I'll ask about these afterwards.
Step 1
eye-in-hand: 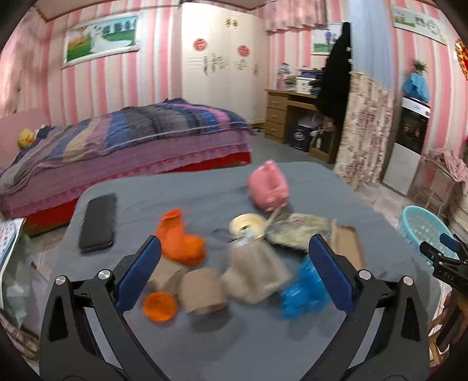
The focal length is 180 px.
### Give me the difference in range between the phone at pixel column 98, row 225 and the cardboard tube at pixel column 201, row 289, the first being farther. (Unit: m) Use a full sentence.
The depth offset of the phone at pixel column 98, row 225 relative to the cardboard tube at pixel column 201, row 289 is 0.09 m.

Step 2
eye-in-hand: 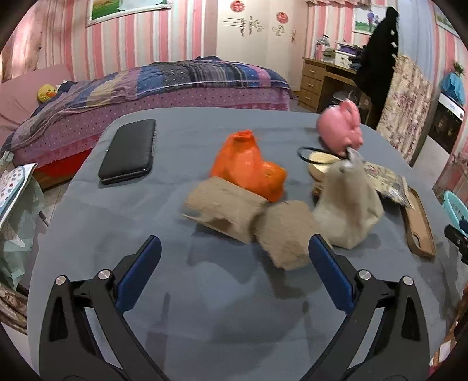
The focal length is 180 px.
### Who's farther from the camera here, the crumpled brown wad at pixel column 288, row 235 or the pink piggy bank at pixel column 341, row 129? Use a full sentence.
Between the crumpled brown wad at pixel column 288, row 235 and the pink piggy bank at pixel column 341, row 129, the greater distance from the camera belongs to the pink piggy bank.

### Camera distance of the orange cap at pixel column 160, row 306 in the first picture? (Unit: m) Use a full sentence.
From where the picture was taken, the orange cap at pixel column 160, row 306 in the first picture is about 0.18 m away.

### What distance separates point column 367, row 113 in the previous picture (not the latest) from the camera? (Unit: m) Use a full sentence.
The z-distance from the camera to point column 367, row 113 in the previous picture (not the latest) is 0.91 m.

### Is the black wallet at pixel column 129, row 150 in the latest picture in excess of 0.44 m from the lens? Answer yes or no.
No.

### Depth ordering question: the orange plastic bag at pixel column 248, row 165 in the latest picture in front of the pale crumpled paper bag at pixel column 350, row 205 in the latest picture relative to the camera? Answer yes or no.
No.

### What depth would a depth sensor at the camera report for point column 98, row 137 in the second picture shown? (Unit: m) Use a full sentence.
The distance from the camera to point column 98, row 137 in the second picture shown comes out to 0.80 m.

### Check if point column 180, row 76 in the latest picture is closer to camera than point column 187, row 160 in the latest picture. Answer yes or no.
No.

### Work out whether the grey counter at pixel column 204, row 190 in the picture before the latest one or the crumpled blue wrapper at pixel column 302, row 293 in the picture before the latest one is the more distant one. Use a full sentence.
Of the grey counter at pixel column 204, row 190 in the picture before the latest one and the crumpled blue wrapper at pixel column 302, row 293 in the picture before the latest one, the one sitting further away is the grey counter.

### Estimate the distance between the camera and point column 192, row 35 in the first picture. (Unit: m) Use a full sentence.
The z-distance from the camera to point column 192, row 35 in the first picture is 1.82 m.

